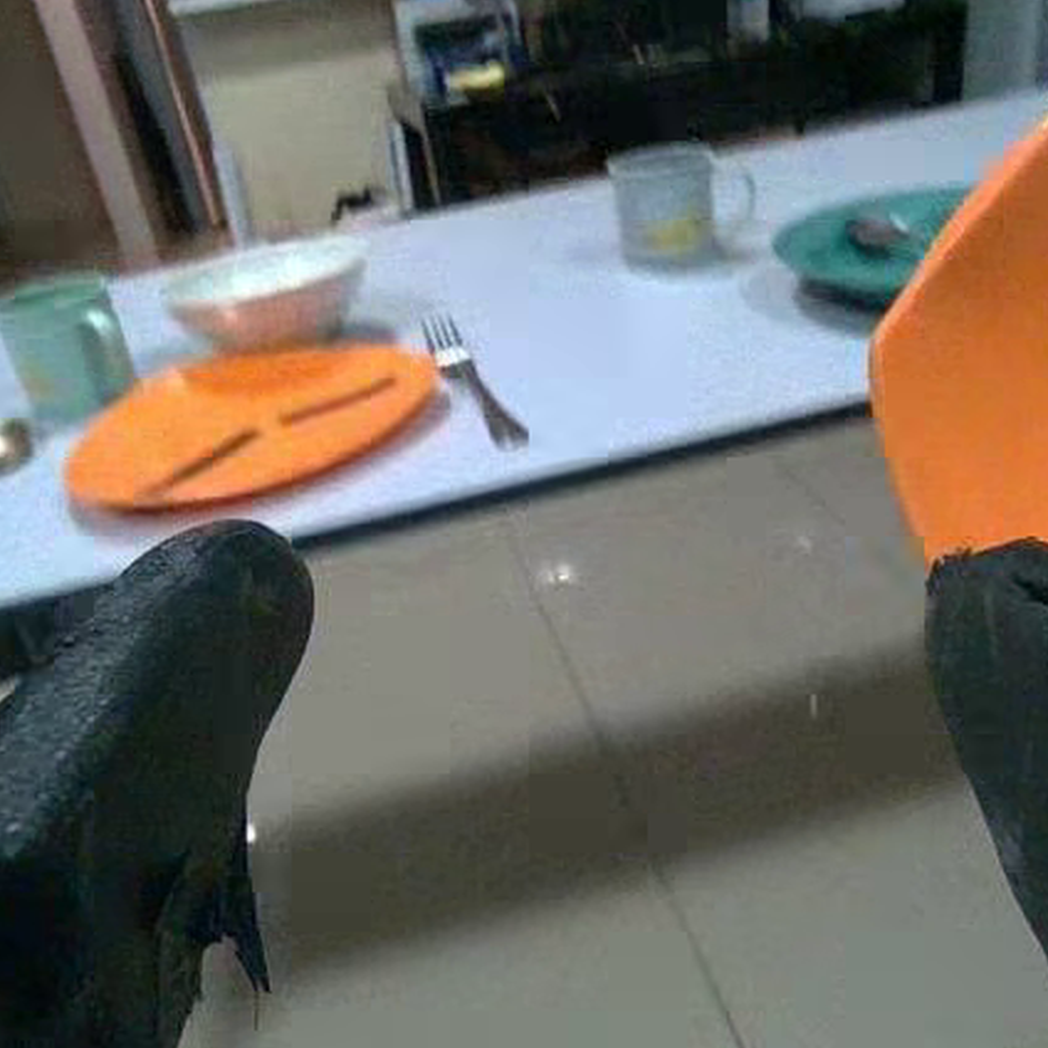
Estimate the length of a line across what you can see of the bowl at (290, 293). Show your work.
Physical size ≈ 12.6 cm
Opposite edges: (168, 309), (357, 285)
Apparent size = √((357 - 168)² + (309 - 285)²) = 191 px
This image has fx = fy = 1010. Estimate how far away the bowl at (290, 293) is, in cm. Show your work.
Distance from the camera = focal length · physical size / apparent size = 1010 · 12.6 / 191 = 66.6 cm
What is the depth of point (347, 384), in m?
0.61
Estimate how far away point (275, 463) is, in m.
0.55
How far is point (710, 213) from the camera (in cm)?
76.0
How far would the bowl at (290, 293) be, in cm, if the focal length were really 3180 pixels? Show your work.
Distance from the camera = focal length · physical size / apparent size = 3180 · 12.6 / 191 = 209.8 cm
